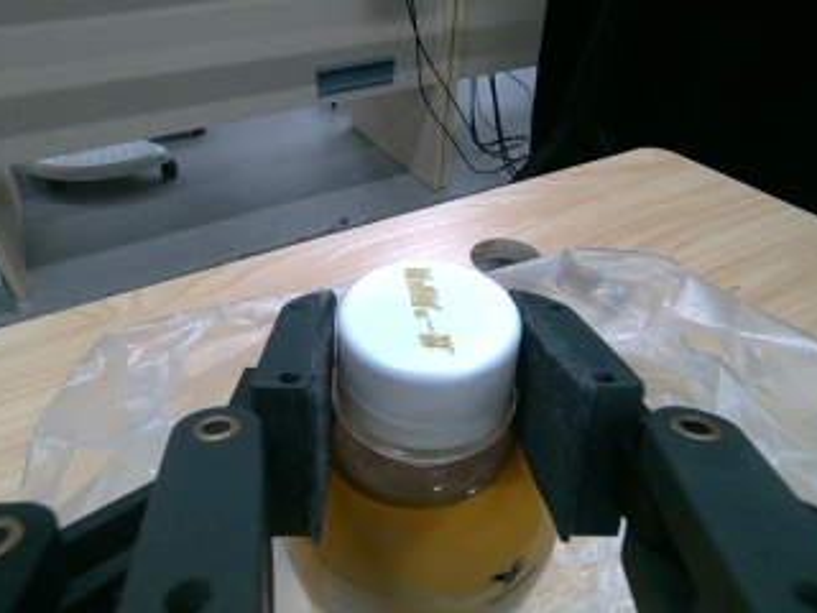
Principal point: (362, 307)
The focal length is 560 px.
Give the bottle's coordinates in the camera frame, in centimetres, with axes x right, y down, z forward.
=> (1.0, 3.4, 8.0)
